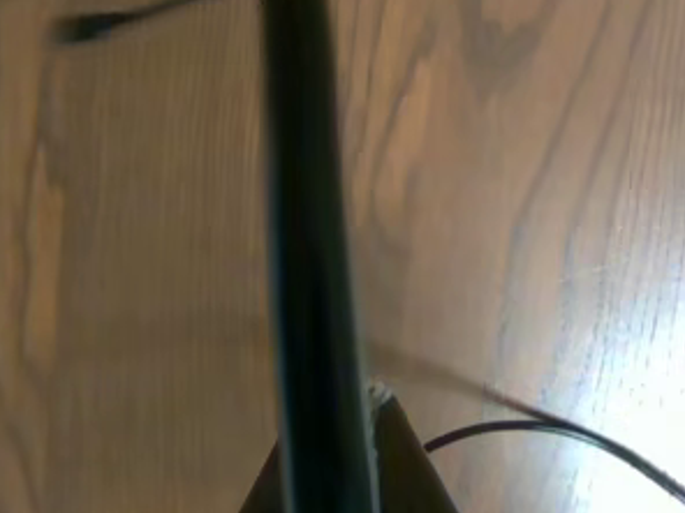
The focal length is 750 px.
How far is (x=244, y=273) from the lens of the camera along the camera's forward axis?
1.264ft

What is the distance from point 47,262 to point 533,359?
0.256 m

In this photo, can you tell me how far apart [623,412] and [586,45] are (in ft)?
0.588

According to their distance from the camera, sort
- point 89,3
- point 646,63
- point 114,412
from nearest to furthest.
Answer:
point 646,63 → point 89,3 → point 114,412

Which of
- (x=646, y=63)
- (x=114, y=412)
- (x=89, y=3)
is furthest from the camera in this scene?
(x=114, y=412)

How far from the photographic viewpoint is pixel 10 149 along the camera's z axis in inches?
15.27

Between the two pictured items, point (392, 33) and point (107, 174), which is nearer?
point (392, 33)

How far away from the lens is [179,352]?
397 mm

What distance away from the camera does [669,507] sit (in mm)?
383

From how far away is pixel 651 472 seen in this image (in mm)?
381

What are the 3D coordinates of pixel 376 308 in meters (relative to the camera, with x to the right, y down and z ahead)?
(0.016, 0.025, 0.381)

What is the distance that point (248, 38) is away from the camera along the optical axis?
1.192 feet

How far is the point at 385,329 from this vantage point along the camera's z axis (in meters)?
0.382

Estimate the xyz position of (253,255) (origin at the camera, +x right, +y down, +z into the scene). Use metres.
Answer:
(-0.046, -0.001, 0.383)

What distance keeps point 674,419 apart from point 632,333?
0.154ft

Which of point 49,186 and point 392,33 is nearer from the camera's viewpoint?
point 392,33

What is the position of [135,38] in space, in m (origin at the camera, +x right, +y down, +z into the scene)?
(-0.105, -0.111, 0.371)

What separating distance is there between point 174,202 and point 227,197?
0.093 ft

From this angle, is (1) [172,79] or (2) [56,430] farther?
(2) [56,430]

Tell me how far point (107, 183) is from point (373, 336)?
158mm

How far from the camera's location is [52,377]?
0.407 meters

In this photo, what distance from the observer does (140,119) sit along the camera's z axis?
0.378 metres

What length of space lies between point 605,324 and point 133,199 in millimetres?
244
